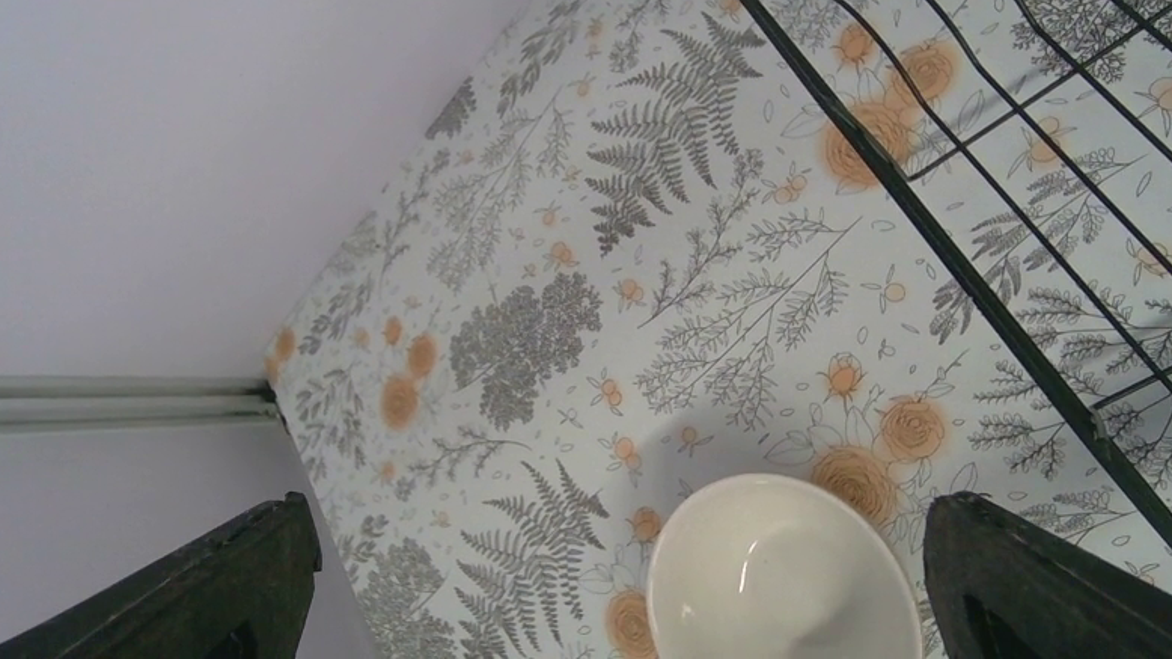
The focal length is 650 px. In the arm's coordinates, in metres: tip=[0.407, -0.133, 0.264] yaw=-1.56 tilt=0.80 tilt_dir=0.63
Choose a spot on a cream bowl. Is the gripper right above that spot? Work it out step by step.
Cream bowl: pixel (784, 569)
Where the gripper would land: (895, 449)
Error right in the picture ≈ -0.054 m
Error up in the picture ≈ -0.057 m
Picture right, in the arm's axes = (cos(yaw), sin(yaw)) = (cos(-1.56), sin(-1.56)) = (0.011, -1.000)
Picture up, in the arm's axes = (-sin(yaw), cos(yaw)) = (1.000, 0.011)
Move = error right · picture right + error up · picture up = -0.054 · (0.011, -1.000) + (-0.057) · (1.000, 0.011) = (-0.058, 0.053) m
Target = tip + move = (0.407, -0.133) + (-0.058, 0.053) = (0.349, -0.080) m
Distance to move = √((-0.058)² + 0.053²) = 0.079 m
Lined up (within 0.02 m)? 0.079 ≥ 0.02, so no
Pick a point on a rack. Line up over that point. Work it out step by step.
Rack: pixel (1019, 162)
Where the gripper would land: (895, 449)
Error right in the picture ≈ 0.064 m
Error up in the picture ≈ 0.128 m
Picture right, in the arm's axes = (cos(yaw), sin(yaw)) = (cos(-1.56), sin(-1.56)) = (0.011, -1.000)
Picture up, in the arm's axes = (-sin(yaw), cos(yaw)) = (1.000, 0.011)
Move = error right · picture right + error up · picture up = 0.064 · (0.011, -1.000) + 0.128 · (1.000, 0.011) = (0.129, -0.063) m
Target = tip + move = (0.407, -0.133) + (0.129, -0.063) = (0.536, -0.196) m
Distance to move = √(0.129² + (-0.063)²) = 0.144 m
Lined up to begin with (within 0.02 m)? 0.144 ≥ 0.02, so no
